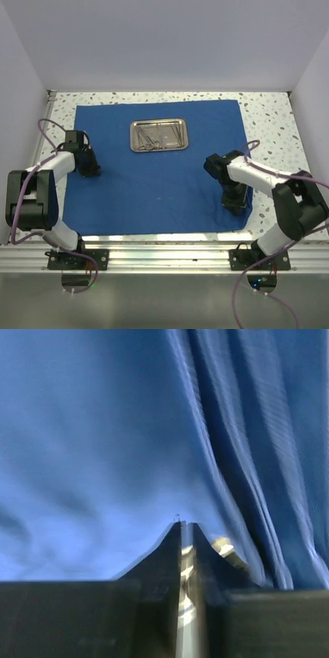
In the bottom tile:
> Given the gripper's current pointing direction, how far ahead of the fingertips is the cloth at 73,417? Answer in a sentence.
The forward distance from the fingertips along the tool axis to the cloth at 73,417 is 0.017 m.
> Give the lateral move that would center the gripper on the cloth at 73,417. Answer in a sentence.
Measured sideways from the fingers, the position of the cloth at 73,417 is 0.043 m left.
